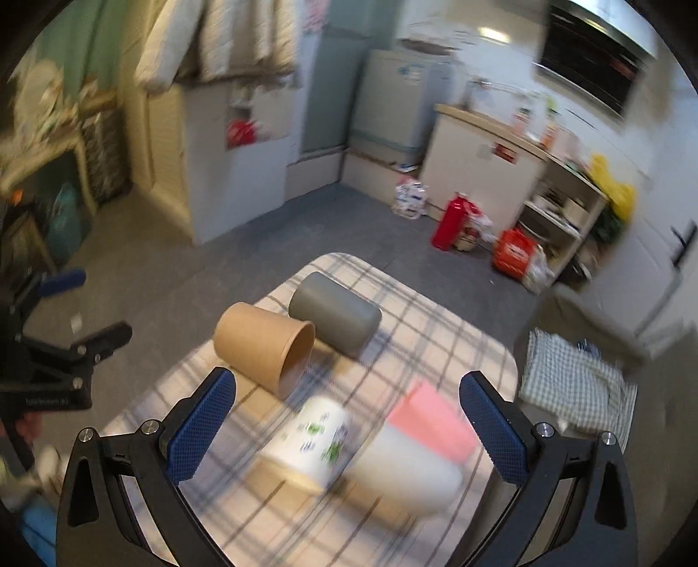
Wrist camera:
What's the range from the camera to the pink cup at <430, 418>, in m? I'd say 0.239 m.
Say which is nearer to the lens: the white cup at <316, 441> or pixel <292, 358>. The white cup at <316, 441> is closer to the camera.
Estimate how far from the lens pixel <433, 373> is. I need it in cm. The depth is 34.5 cm.
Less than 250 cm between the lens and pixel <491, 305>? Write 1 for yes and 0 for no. 1
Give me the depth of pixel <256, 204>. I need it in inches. That's 53.7 in.
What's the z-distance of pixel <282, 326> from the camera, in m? Close to 0.255 m.
